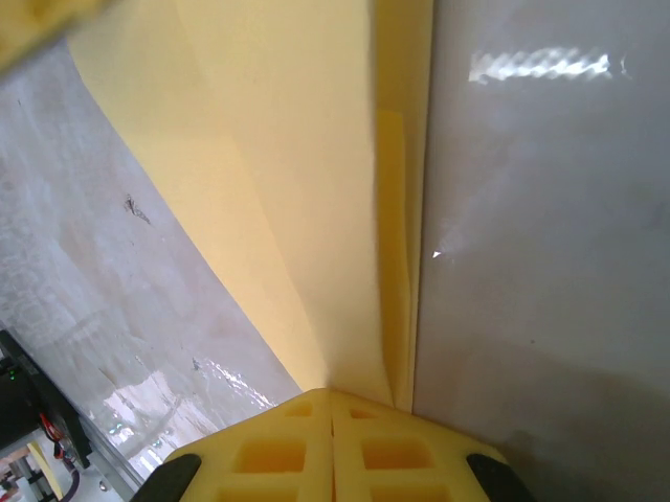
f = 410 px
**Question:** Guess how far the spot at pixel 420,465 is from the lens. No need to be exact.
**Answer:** ~3 inches.

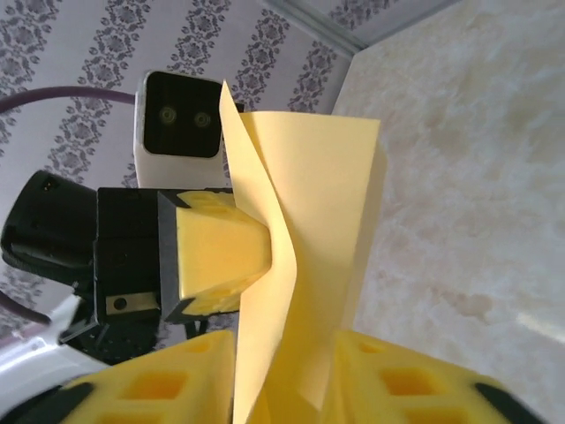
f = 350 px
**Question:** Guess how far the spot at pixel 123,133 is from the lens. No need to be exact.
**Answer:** ~25 inches.

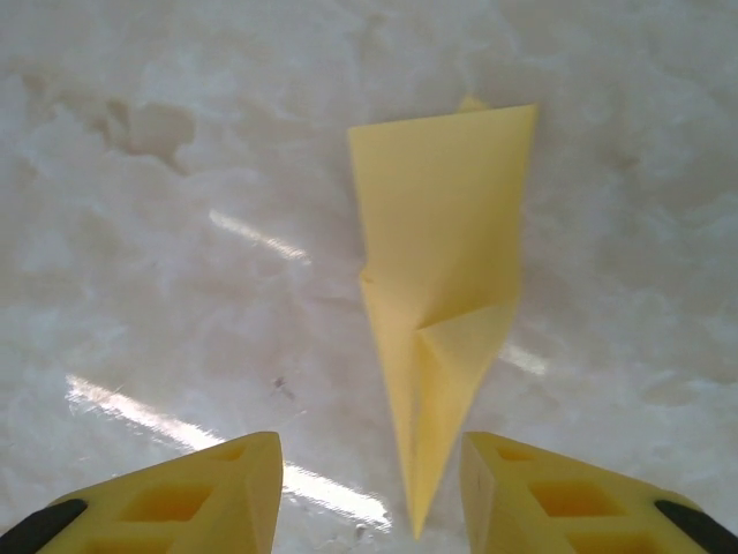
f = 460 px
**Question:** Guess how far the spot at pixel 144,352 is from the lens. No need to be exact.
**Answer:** ~8 inches.

